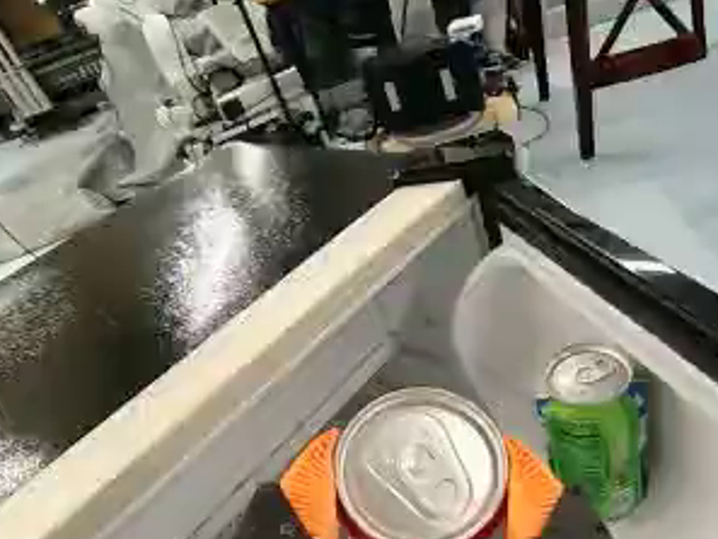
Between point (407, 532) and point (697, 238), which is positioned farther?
point (697, 238)

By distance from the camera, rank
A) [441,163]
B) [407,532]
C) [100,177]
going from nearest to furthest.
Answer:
[407,532]
[441,163]
[100,177]

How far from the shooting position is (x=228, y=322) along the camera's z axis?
415 mm

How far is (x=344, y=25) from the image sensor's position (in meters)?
2.792

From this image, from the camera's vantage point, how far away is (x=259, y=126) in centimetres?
256.5

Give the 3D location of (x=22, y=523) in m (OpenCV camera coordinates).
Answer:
(-0.182, 0.139, 0.319)

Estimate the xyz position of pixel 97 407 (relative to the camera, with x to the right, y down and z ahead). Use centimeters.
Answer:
(-17.1, 9.2, 39.5)

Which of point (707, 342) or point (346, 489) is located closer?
point (346, 489)

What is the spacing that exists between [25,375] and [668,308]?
451 millimetres

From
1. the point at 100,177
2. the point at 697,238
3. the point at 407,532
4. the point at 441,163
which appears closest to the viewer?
the point at 407,532

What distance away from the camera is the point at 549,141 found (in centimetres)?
240.2

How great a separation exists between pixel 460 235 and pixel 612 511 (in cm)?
24.0

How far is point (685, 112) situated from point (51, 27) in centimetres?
512.8

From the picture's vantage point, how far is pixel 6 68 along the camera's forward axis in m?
5.365

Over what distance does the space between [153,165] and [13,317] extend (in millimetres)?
2995

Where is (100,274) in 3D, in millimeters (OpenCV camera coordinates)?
(-231, 8, 562)

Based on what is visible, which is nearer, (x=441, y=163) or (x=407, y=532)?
(x=407, y=532)

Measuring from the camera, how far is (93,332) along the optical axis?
1.572 ft

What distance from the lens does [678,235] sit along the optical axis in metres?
1.602

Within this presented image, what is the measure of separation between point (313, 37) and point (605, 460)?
114.99 inches

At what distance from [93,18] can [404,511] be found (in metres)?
2.594

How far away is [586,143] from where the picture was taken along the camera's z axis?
2.154 metres

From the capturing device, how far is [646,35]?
2.957 m
